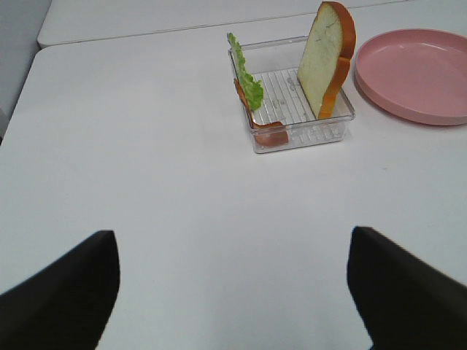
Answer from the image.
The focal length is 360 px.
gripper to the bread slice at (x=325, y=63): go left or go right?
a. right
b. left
a.
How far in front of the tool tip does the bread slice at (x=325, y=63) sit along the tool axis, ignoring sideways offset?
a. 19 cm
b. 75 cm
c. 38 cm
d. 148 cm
c.
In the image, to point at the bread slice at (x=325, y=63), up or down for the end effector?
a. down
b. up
b.
